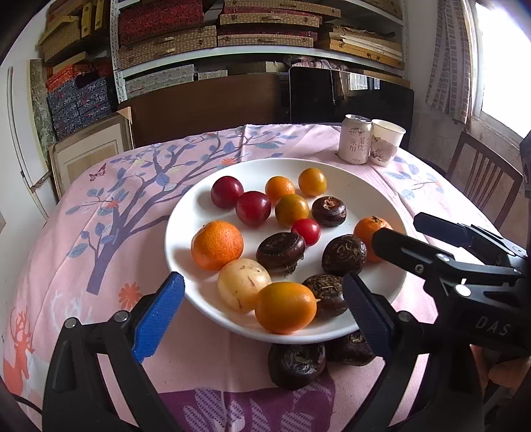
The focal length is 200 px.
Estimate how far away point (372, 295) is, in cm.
8.2
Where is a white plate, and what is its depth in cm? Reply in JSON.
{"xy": [194, 210], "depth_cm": 23.2}
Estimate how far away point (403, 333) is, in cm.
5.5
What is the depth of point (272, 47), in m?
0.805
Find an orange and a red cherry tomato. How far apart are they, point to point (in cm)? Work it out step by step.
Orange: at (218, 243), depth ~ 15.6 cm
Red cherry tomato: at (308, 228), depth ~ 18.9 cm
Difference in the image plane ~ 7.8 cm
Depth difference = 18.9 - 15.6 = 3.3 cm
Total distance = sqrt(difference in the image plane**2 + depth difference**2) = sqrt(7.8**2 + 3.3**2) = 8.5 cm
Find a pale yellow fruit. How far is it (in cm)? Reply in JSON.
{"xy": [240, 281], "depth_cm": 13.8}
